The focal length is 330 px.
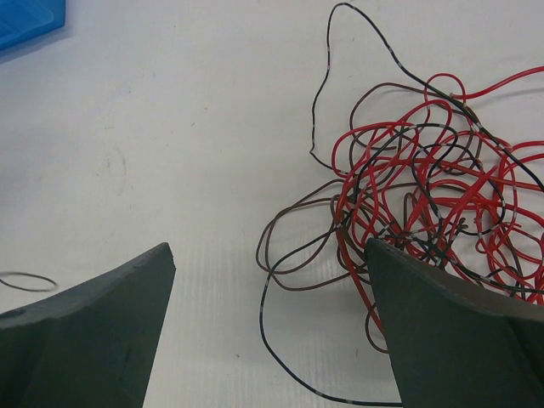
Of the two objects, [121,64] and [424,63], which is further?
[121,64]

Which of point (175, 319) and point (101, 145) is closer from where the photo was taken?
point (175, 319)

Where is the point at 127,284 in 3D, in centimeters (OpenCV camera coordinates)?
(-4.5, 2.3, 10.1)

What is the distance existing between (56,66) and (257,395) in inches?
13.93

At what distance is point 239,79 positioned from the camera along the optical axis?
266mm

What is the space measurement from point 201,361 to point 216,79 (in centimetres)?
21.7

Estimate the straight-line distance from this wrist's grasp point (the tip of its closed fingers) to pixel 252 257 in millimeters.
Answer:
88

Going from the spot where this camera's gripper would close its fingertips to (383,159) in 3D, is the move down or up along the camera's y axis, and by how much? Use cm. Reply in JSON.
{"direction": "up", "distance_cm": 5.0}

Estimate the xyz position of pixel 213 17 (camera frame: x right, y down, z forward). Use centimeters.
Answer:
(-5.1, -16.6, 28.6)

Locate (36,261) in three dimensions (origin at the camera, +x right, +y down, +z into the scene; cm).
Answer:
(-20.7, 4.6, 28.7)

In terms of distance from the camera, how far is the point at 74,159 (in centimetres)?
29.8

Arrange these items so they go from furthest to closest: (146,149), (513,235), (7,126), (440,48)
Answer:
1. (7,126)
2. (146,149)
3. (440,48)
4. (513,235)

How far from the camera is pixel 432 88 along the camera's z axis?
221 millimetres

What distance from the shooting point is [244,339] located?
22.5cm

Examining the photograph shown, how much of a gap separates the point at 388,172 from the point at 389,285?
11.6 centimetres

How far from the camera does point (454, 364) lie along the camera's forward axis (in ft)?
0.26

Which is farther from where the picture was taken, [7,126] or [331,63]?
[7,126]

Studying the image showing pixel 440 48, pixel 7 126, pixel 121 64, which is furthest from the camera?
pixel 7 126

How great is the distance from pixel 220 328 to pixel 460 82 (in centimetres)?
23.2

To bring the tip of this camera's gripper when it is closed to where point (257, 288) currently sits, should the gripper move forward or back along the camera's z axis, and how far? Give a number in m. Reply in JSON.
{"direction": "forward", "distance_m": 0.080}

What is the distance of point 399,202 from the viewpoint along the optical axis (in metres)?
0.21

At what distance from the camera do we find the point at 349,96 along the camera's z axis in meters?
0.24

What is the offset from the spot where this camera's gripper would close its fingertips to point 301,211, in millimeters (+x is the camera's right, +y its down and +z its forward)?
(21, -16, 82)

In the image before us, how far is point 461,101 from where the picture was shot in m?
0.21

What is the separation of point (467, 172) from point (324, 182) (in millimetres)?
89

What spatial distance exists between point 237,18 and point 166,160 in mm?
135

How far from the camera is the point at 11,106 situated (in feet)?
1.10
